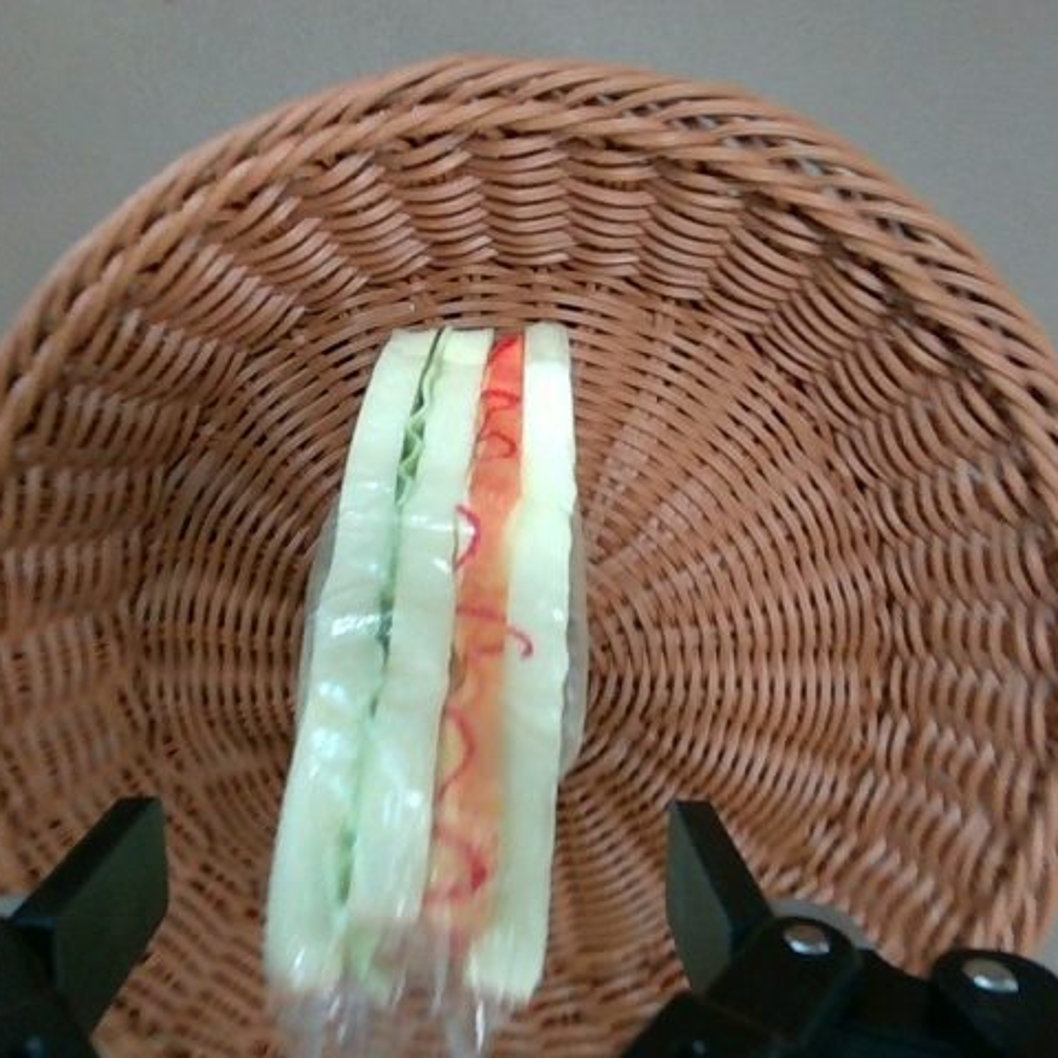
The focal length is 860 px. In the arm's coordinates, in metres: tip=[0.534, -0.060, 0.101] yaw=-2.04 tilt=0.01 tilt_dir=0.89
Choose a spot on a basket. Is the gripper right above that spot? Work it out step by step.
Basket: at (832, 554)
Going straight down, the gripper lands at: (423, 814)
Error right in the image ≈ 0.110 m
Error up in the image ≈ 0.035 m
Image right, in the arm's axes = (cos(yaw), sin(yaw)) = (cos(-2.04), sin(-2.04)) = (-0.452, -0.892)
Image up, in the arm's axes = (-sin(yaw), cos(yaw)) = (0.892, -0.452)
Move = error right * image right + error up * image up = 0.110 * (-0.452, -0.892) + 0.035 * (0.892, -0.452) = (-0.018, -0.114) m
Goal = tip + move = (0.534, -0.060) + (-0.018, -0.114) = (0.516, -0.174) m
Length of the move = sqrt((-0.018)^2 + (-0.114)^2) = 0.115 m
Lined up (within 0.02 m)? 0.115 >= 0.02, so no
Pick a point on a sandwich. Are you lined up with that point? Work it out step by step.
Sandwich: at (435, 682)
Going straight down, the gripper lands at: (423, 814)
Error right in the image ≈ 0.003 m
Error up in the image ≈ 0.027 m
Image right, in the arm's axes = (cos(yaw), sin(yaw)) = (cos(-2.04), sin(-2.04)) = (-0.452, -0.892)
Image up, in the arm's axes = (-sin(yaw), cos(yaw)) = (0.892, -0.452)
Move = error right * image right + error up * image up = 0.003 * (-0.452, -0.892) + 0.027 * (0.892, -0.452) = (0.023, -0.015) m
Goal = tip + move = (0.534, -0.060) + (0.023, -0.015) = (0.557, -0.075) m
Length of the move = sqrt(0.023^2 + (-0.015)^2) = 0.027 m
Lined up (within 0.02 m)? 0.027 >= 0.02, so no
